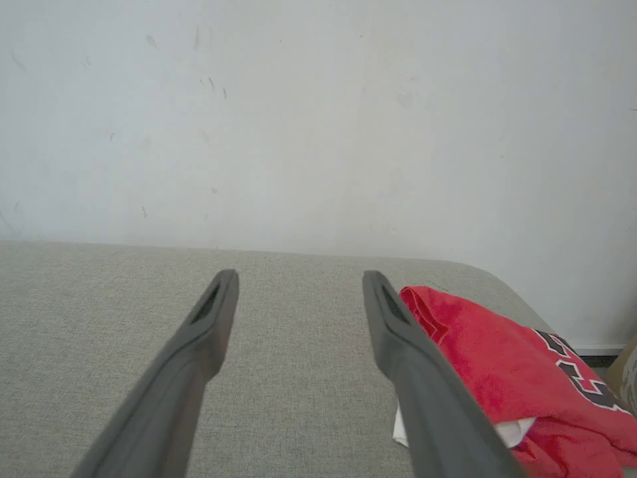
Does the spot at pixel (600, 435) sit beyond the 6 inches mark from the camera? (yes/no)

yes

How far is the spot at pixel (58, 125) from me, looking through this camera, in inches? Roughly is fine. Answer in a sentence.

Measured from the camera, the spot at pixel (58, 125) is 19 inches away.

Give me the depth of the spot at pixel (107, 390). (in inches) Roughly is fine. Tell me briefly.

The depth of the spot at pixel (107, 390) is 9 inches.

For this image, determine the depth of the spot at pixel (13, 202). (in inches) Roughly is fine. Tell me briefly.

The depth of the spot at pixel (13, 202) is 21 inches.

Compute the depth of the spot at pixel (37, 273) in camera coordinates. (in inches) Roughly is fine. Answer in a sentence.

The distance from the camera to the spot at pixel (37, 273) is 14 inches.

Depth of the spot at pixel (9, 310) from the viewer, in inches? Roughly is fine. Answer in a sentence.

Relative to the camera, the spot at pixel (9, 310) sits at a depth of 12 inches.

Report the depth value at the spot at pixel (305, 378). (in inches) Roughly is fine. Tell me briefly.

The depth of the spot at pixel (305, 378) is 11 inches.

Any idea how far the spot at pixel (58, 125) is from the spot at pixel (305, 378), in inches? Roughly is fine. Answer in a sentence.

Measured in 3D, the distance from the spot at pixel (58, 125) to the spot at pixel (305, 378) is 21 inches.

